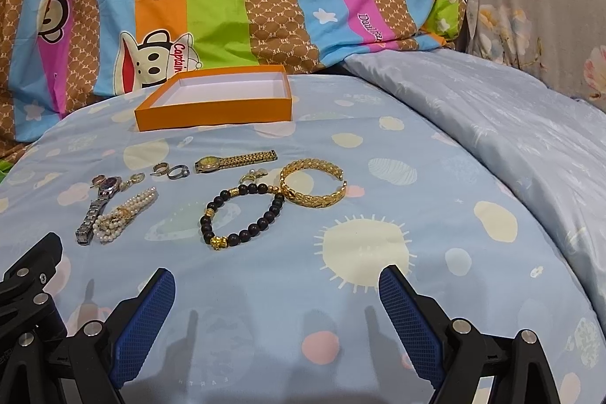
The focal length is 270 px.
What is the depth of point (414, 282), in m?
0.153
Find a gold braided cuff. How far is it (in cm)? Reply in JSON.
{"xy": [299, 198], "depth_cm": 21.2}
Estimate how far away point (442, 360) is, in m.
0.057
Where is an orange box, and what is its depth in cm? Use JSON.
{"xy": [267, 86], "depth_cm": 45.2}
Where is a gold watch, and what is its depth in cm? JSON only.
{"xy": [209, 163], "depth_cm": 24.9}
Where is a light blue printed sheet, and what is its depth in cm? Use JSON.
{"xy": [277, 363], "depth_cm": 12.1}
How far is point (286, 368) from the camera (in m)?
0.119
